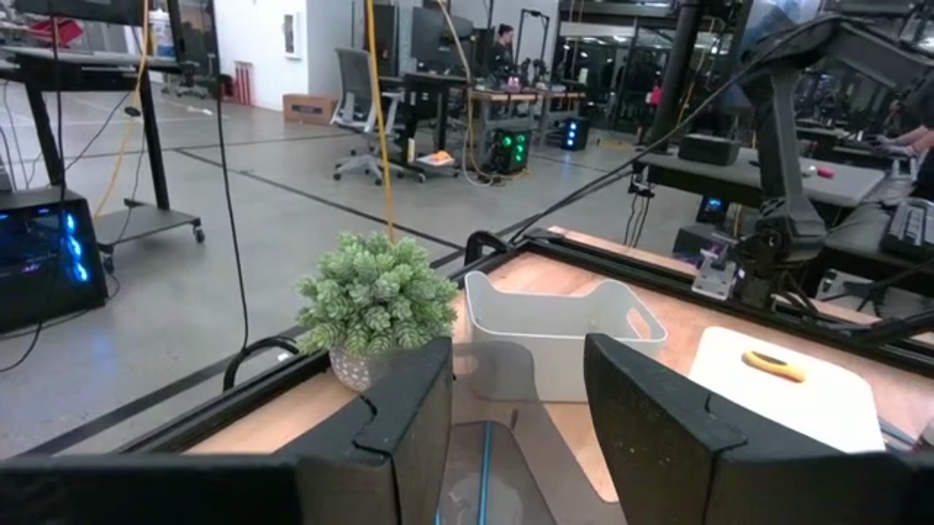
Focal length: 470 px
the green plant observed depth ... 40.1 cm
breadth of the green plant ... 13.6 cm
